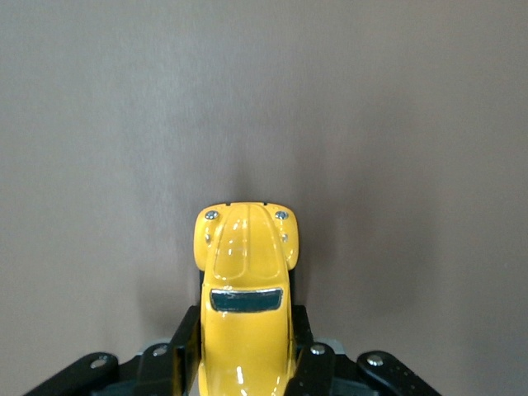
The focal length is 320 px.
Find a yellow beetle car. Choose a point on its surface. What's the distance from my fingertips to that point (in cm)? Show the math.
Where the fingertips would meet: at (246, 322), depth: about 16.4 cm
Yellow beetle car: at (246, 241), depth: about 13.1 cm
Ahead = object depth - fingertip depth = 13.1 - 16.4 = -3.3 cm
Right of the fingertips: about 0.2 cm
Down from the fingertips: about -4.6 cm
Total distance = sqrt(ahead^2 + right^2 + down^2) = sqrt((-3.3)^2 + 0.2^2 + (-4.6)^2) = 5.7 cm
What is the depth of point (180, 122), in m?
0.15
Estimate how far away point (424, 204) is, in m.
0.16
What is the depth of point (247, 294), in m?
0.13
